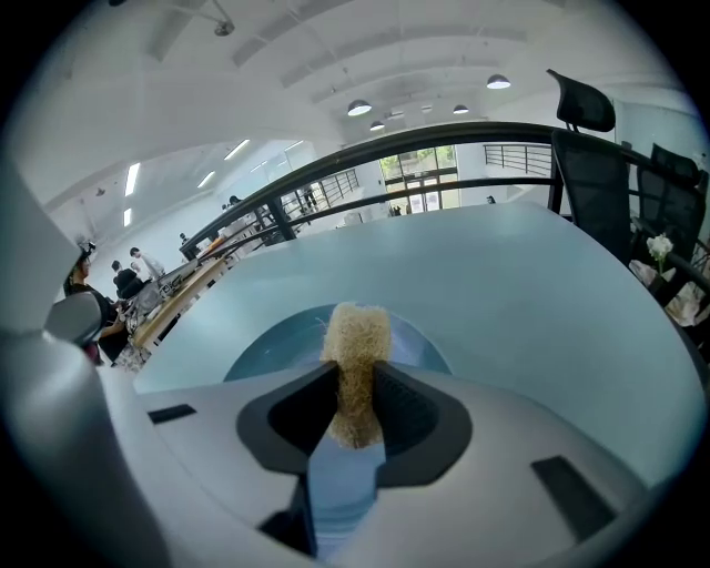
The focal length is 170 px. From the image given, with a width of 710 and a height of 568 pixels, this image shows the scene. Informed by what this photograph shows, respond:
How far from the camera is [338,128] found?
196.64 inches

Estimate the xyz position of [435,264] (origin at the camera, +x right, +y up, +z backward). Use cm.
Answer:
(14.4, 1.6, -27.0)

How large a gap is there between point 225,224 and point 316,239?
3.142 ft

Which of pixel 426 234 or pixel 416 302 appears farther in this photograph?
pixel 426 234

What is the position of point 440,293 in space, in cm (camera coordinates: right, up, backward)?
(12.4, -2.7, -21.6)

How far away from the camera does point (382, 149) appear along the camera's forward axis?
0.547 meters

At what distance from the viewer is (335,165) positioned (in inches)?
24.72

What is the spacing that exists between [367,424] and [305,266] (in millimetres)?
374

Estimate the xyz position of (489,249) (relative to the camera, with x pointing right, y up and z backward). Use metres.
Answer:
(0.259, 0.047, -0.258)

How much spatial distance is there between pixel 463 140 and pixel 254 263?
938 mm

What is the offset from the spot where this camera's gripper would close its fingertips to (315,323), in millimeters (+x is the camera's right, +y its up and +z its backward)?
(-43, -14, -109)

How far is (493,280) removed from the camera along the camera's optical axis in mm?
201

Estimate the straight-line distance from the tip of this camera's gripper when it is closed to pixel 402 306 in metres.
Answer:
0.135

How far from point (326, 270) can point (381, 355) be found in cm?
28.6

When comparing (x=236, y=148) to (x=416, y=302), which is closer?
(x=416, y=302)

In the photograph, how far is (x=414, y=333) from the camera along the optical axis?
15.2 centimetres

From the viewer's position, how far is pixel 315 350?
19.1 cm

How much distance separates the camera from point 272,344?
0.670 feet

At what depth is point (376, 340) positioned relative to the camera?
0.330 ft

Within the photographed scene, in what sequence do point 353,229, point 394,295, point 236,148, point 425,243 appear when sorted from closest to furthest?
point 394,295 → point 425,243 → point 353,229 → point 236,148

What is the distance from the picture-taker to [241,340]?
0.257 meters

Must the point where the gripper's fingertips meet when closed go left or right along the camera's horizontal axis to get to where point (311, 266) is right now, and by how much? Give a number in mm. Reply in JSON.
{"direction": "left", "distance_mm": 97}

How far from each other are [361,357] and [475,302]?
0.177 metres

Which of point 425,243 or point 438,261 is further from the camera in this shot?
point 425,243

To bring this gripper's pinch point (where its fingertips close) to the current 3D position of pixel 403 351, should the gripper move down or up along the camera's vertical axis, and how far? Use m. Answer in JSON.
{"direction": "down", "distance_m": 0.026}

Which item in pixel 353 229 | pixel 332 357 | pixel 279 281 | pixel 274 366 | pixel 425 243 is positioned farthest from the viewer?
pixel 353 229

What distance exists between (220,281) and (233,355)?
1.689 ft
